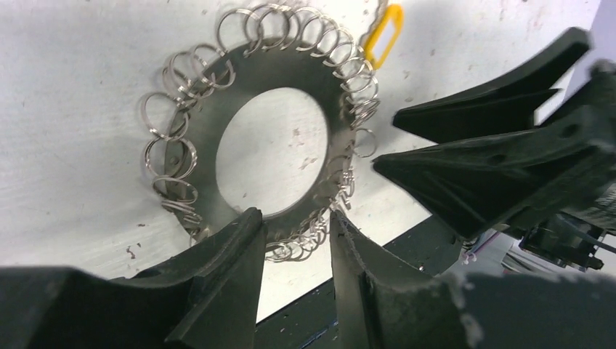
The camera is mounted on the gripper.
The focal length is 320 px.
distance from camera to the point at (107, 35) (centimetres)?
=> 12.4 cm.
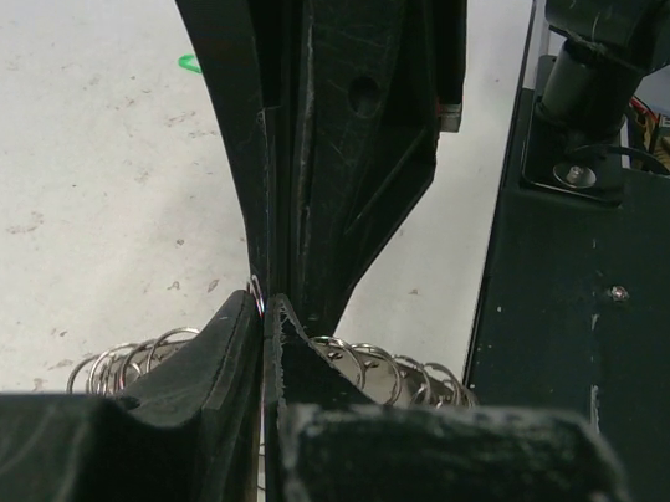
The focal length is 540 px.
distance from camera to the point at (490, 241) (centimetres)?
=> 38.0 cm.
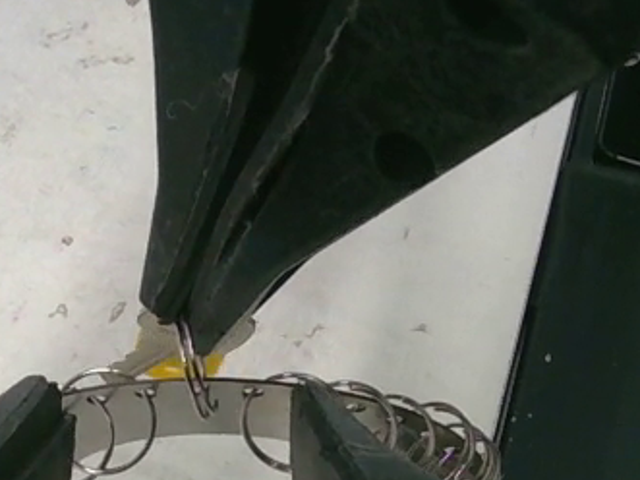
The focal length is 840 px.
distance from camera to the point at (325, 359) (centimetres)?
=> 33.8 cm.
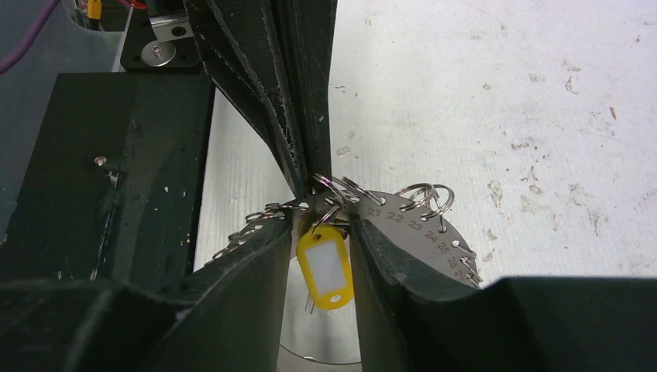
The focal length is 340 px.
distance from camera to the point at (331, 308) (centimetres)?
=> 17.3 cm.
